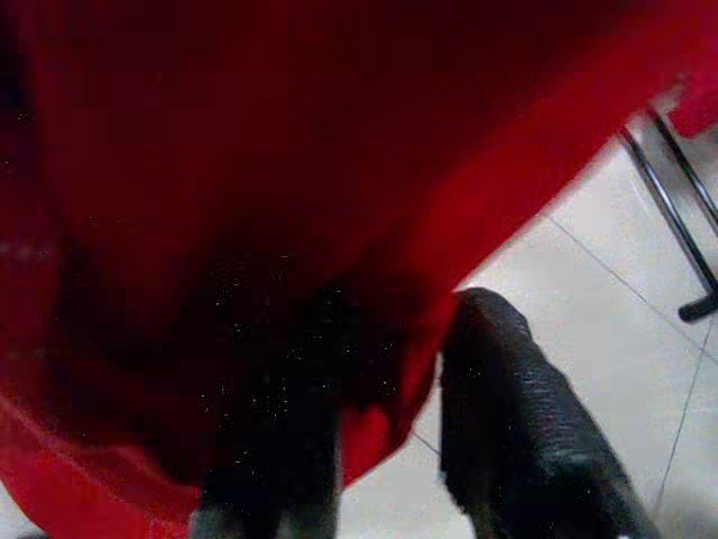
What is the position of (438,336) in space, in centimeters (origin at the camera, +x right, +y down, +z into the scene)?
(1.4, 1.3, 8.0)

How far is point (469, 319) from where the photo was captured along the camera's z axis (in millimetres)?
77

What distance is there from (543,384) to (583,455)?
11mm

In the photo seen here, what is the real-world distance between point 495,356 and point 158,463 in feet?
0.201

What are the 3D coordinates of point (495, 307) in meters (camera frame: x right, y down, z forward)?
(0.024, 0.008, 0.078)

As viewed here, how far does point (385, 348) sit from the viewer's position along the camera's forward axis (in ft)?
0.275

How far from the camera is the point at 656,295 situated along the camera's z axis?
2.821ft

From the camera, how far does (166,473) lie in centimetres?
8.1

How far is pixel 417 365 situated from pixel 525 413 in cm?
2.6

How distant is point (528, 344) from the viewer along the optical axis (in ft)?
0.235

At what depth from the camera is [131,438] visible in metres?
0.078

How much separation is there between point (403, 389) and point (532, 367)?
27mm

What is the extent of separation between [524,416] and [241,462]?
37 millimetres

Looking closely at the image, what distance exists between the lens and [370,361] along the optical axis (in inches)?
3.31

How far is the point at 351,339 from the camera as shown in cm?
7.8

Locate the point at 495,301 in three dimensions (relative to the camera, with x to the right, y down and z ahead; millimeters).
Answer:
(24, 7, 80)

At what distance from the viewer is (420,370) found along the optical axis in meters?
0.083
